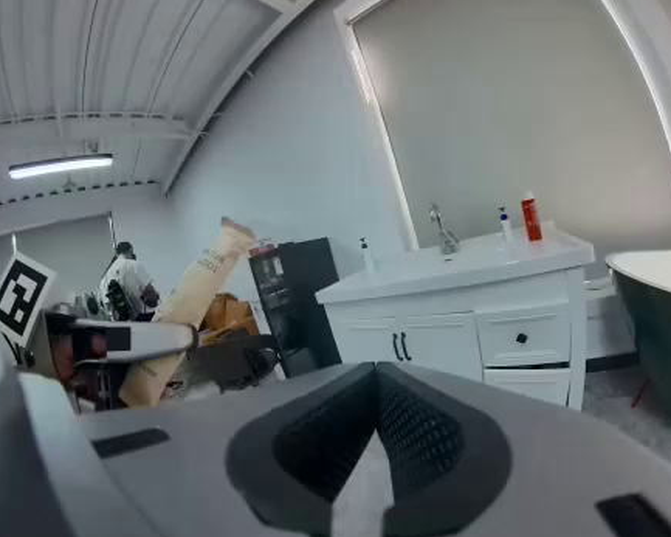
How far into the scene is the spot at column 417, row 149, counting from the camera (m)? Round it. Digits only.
1.20

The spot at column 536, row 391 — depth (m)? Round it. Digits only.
0.56

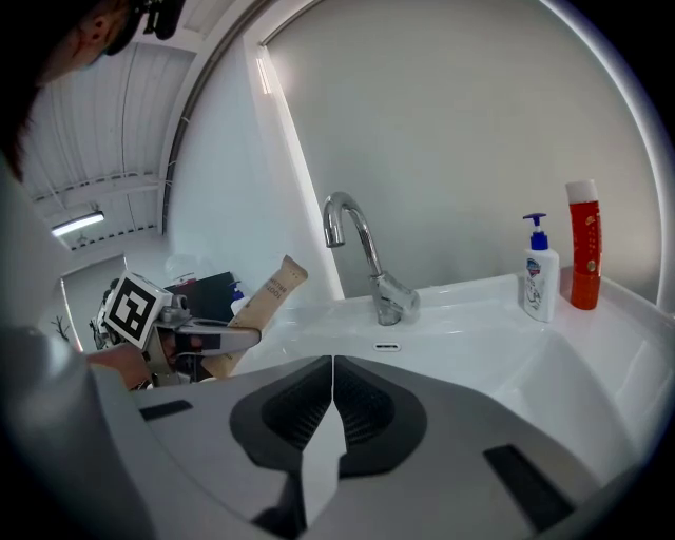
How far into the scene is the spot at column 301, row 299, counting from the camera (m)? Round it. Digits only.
0.52

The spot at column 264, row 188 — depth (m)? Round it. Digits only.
0.48

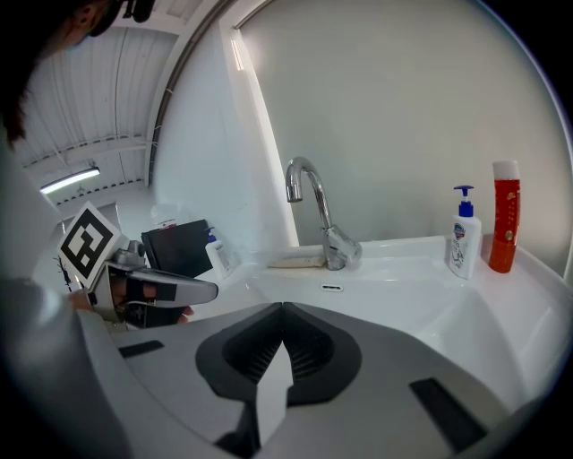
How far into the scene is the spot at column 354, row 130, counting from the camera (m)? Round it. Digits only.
0.37

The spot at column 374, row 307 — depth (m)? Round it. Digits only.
0.24

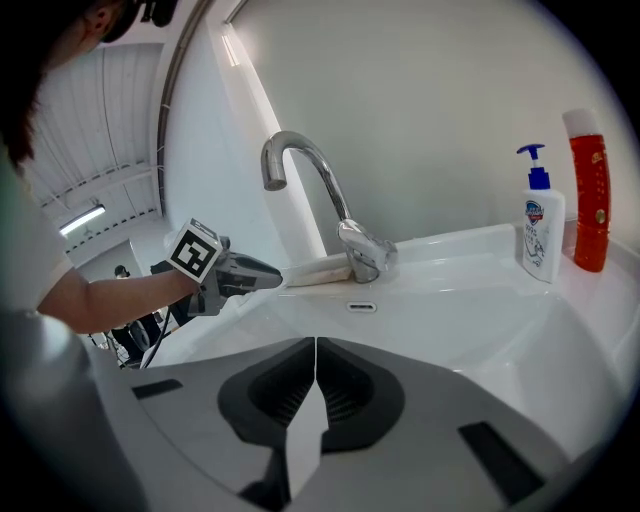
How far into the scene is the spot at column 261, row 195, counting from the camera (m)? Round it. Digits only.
0.43

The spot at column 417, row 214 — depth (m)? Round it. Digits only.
0.35

